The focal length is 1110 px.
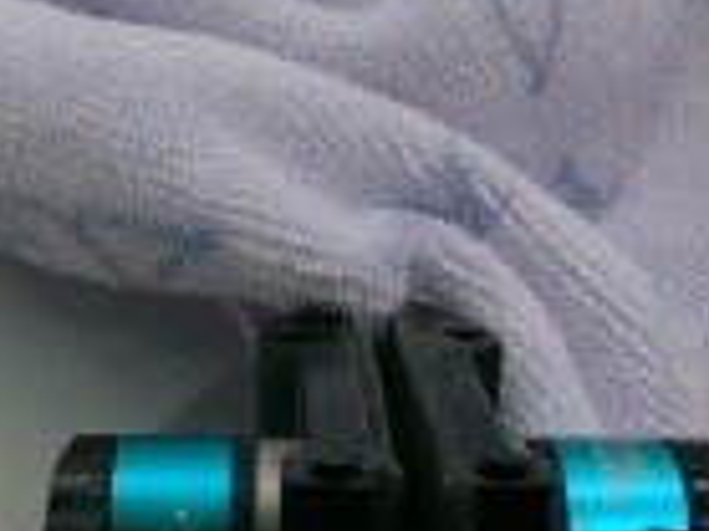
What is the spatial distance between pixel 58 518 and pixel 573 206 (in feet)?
0.230

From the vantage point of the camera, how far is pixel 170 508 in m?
0.077

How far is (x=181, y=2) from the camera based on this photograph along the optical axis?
109 mm

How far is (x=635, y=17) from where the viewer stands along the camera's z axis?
129mm

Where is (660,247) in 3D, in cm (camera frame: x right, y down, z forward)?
(3.3, -0.2, 12.5)

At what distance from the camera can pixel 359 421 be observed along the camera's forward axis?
0.081 metres

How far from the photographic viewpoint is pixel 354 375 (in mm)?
87

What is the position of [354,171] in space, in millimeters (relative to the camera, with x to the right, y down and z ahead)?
(0, -8, 100)

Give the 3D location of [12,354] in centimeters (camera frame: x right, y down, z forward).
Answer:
(-3.5, 0.9, 11.1)

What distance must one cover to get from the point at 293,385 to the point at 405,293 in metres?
0.016

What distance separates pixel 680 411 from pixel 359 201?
1.46 inches

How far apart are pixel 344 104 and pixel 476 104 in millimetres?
22

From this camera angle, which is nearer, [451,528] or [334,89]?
[451,528]

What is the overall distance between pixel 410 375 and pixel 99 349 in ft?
0.100

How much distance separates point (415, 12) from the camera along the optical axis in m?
0.117

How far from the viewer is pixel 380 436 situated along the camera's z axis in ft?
0.267

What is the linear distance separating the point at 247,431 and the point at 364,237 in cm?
2.1

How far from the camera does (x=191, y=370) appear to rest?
0.101 meters

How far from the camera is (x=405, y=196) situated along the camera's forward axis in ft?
0.335
